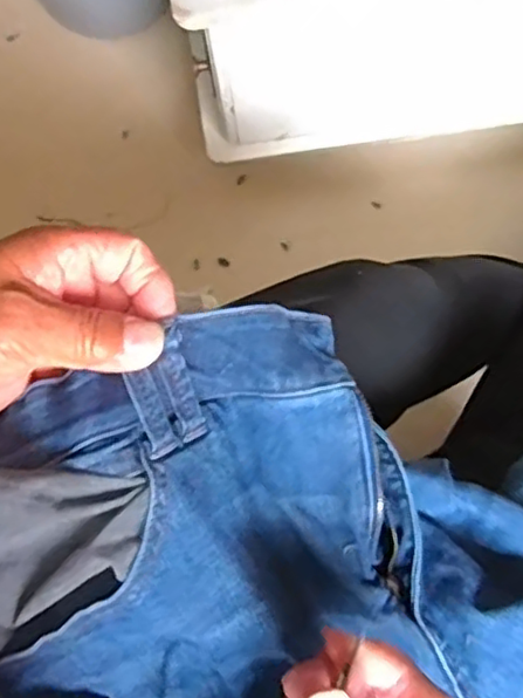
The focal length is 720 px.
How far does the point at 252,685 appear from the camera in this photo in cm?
36.4

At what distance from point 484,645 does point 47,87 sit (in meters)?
0.891

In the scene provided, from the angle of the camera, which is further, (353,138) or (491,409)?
(353,138)

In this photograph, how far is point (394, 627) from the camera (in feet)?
1.227

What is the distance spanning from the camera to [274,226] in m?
0.954

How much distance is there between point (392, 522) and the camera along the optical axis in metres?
0.382

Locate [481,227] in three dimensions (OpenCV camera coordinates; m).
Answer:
(0.292, -0.163, 0.933)

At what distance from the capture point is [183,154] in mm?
939

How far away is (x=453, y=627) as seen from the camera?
15.37 inches

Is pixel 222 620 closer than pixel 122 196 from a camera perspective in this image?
Yes

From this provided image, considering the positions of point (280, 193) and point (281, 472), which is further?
point (280, 193)

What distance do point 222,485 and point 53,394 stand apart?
91mm

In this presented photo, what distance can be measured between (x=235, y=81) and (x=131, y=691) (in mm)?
553

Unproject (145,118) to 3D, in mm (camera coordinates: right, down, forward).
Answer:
(-158, -315, 950)

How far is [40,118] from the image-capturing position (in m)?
0.978

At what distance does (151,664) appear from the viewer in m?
0.359

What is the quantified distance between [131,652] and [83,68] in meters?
0.829

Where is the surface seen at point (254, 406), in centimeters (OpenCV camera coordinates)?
(-0.3, 2.7, 35.9)

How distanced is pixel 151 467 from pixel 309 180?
679mm

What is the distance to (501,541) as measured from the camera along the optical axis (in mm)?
409

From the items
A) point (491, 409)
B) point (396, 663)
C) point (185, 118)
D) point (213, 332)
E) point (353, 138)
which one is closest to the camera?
point (396, 663)

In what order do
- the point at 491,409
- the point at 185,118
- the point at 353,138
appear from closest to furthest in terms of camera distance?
1. the point at 491,409
2. the point at 353,138
3. the point at 185,118

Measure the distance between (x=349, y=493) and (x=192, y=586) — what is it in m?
0.090
